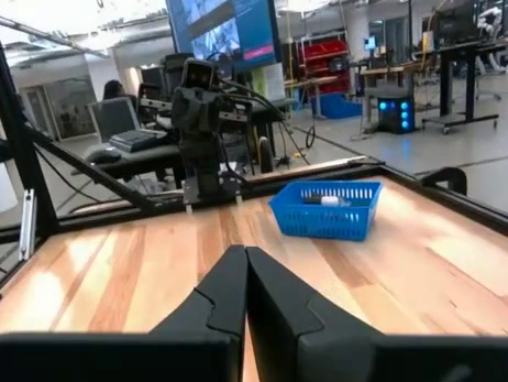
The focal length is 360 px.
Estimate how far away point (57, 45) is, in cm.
460.0
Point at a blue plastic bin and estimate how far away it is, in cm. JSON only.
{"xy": [305, 219], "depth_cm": 52.9}
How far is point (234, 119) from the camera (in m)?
0.593
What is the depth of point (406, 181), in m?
0.665
